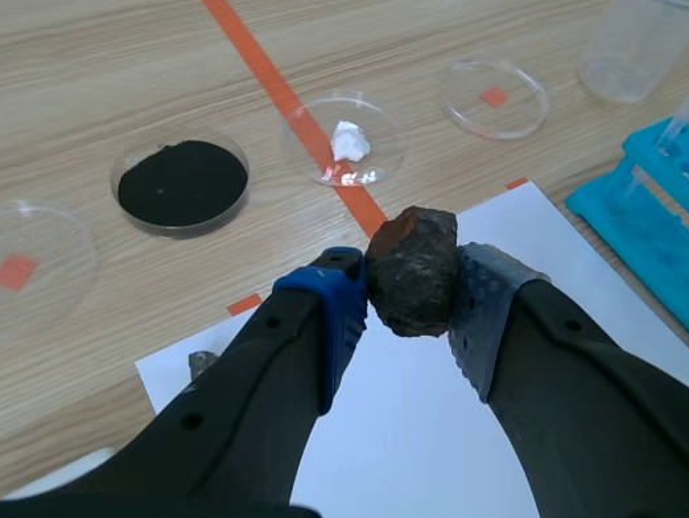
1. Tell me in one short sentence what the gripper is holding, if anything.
The gripper is holding a rough, dark brown rock.
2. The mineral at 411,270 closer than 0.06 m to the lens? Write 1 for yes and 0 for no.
0
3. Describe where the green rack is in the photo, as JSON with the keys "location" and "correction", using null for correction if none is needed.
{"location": "right edge of the photo", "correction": "the rack is blue, not green"}
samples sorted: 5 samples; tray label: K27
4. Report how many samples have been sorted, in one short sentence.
5 samples have been sorted.
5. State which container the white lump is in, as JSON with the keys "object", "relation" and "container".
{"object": "white lump", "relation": "in", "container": "clear round dish"}
